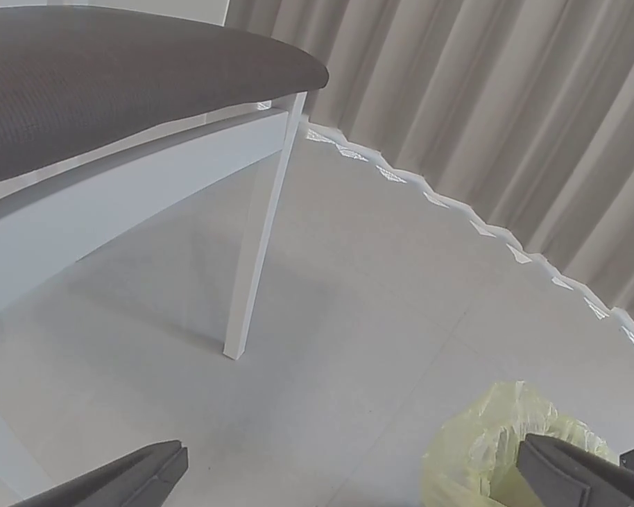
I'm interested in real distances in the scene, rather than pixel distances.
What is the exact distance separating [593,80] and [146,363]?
4.850 feet

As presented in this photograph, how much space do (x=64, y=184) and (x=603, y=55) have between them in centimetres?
145.1

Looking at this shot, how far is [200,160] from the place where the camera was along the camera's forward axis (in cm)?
23.1

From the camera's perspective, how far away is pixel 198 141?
0.222 m

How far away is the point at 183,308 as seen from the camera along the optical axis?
613 millimetres

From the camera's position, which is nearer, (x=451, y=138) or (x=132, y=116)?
(x=132, y=116)

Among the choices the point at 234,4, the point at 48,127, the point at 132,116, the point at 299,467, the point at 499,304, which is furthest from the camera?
the point at 234,4

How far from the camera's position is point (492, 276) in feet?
3.424

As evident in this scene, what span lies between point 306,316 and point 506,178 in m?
0.987

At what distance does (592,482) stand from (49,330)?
2.146ft

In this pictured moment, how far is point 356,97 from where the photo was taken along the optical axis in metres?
1.500

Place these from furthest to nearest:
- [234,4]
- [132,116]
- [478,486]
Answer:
[234,4]
[478,486]
[132,116]

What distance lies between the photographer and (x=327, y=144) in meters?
1.587

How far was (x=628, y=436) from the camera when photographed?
0.626 metres

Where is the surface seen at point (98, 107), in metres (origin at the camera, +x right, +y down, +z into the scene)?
(-0.085, -0.056, 0.122)

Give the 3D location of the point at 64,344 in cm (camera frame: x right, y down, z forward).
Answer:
(-39.1, 13.6, 48.2)

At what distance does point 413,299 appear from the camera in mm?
831

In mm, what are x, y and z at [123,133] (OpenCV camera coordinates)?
(-77, -48, 131)

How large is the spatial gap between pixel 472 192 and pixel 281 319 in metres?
1.055

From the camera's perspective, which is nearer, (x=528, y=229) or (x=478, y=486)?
(x=478, y=486)

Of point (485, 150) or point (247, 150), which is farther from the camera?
point (485, 150)

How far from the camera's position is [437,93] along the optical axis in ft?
4.209

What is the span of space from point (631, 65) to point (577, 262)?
71.9 centimetres
